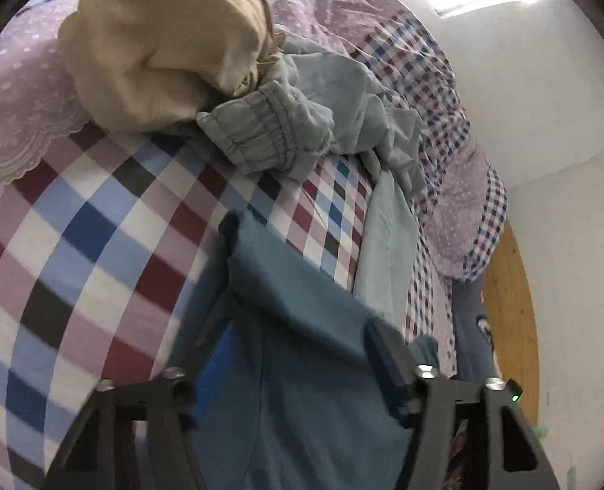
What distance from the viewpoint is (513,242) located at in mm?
1029

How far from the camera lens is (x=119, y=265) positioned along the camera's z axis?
10.3 centimetres

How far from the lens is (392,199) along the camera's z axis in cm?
43.9

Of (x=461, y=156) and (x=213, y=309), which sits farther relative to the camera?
(x=461, y=156)

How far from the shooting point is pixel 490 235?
0.74 metres

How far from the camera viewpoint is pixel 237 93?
0.583 ft

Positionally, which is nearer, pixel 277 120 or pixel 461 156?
pixel 277 120

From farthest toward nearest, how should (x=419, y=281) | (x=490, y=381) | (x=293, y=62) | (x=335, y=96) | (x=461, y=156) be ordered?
1. (x=461, y=156)
2. (x=419, y=281)
3. (x=335, y=96)
4. (x=293, y=62)
5. (x=490, y=381)

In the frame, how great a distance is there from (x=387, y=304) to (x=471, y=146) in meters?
0.90

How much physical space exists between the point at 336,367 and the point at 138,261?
5.94 inches

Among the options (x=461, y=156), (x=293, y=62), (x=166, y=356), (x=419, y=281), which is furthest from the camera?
(x=461, y=156)

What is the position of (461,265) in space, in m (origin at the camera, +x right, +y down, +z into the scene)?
(0.578, 0.067, 0.774)

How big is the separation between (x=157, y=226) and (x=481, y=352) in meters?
1.02

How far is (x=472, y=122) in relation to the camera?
981 millimetres

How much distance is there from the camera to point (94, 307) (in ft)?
0.28

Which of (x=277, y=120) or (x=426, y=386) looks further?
(x=277, y=120)

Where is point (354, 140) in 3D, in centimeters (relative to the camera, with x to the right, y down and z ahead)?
(7.9, -16.0, 35.4)

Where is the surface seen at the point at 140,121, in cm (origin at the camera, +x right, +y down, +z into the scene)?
(-9.4, -7.5, 11.2)

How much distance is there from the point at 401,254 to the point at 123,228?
15.38 inches

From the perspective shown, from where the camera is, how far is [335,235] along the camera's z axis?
29.9 cm

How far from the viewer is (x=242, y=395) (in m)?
0.13

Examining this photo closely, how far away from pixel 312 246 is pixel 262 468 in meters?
0.21

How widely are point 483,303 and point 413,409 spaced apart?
1149mm
